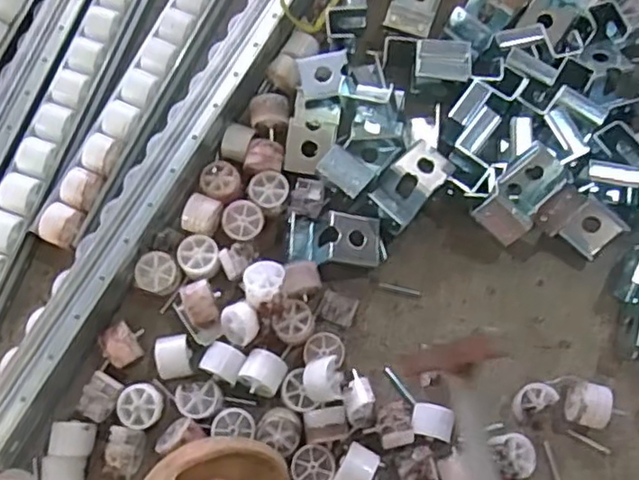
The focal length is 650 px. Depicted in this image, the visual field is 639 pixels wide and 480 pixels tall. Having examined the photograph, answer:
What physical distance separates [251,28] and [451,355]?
388 millimetres

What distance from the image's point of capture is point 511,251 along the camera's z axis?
1.950ft

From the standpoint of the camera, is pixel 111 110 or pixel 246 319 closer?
pixel 246 319

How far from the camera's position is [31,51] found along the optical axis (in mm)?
602

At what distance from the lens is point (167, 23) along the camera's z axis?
0.614m

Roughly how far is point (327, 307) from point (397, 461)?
0.459 feet

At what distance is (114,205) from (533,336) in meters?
0.382

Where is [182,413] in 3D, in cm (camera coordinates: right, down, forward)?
(-11.0, 13.9, 52.6)

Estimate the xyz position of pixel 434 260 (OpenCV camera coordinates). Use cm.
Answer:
(10.6, 1.9, 59.3)

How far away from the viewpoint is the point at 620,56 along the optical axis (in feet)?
2.080

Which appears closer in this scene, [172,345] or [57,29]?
[172,345]

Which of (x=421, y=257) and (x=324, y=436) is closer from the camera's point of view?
(x=324, y=436)

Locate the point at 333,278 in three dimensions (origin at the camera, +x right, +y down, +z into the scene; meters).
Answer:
(0.013, 0.034, 0.581)

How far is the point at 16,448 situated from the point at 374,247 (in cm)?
33.4

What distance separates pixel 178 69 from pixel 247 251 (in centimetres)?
19.3

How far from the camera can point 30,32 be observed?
1.987 ft

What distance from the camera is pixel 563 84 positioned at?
0.597 m

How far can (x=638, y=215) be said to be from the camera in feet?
1.911

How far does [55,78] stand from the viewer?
60.1cm

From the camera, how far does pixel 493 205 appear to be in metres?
0.554

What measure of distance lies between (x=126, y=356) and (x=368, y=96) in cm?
30.9
